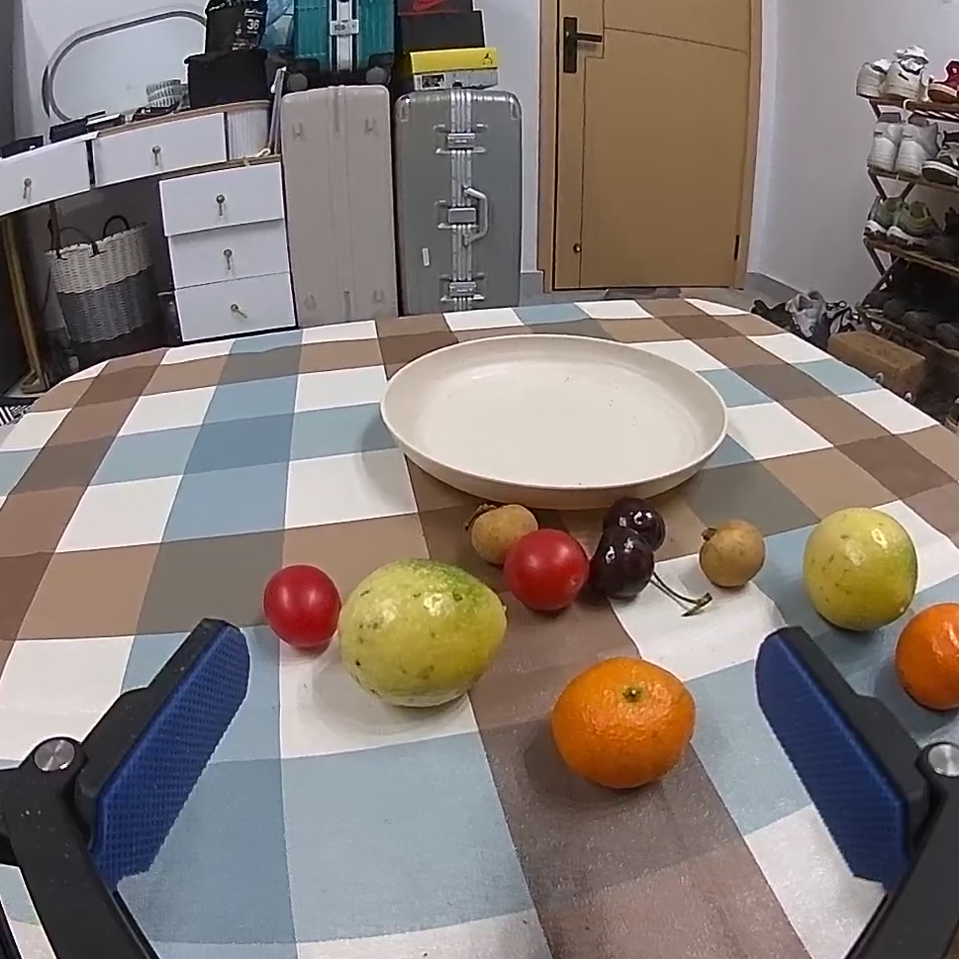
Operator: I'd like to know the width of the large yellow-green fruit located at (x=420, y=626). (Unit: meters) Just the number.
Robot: 0.05
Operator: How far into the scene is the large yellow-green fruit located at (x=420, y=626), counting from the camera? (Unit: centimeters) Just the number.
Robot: 17
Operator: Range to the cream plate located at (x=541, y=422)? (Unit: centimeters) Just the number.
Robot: 36
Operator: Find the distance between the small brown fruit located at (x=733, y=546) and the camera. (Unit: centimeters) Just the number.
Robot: 23
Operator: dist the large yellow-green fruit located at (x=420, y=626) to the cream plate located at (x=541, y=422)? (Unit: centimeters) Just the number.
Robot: 21
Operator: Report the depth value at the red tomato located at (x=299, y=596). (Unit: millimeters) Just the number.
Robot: 203
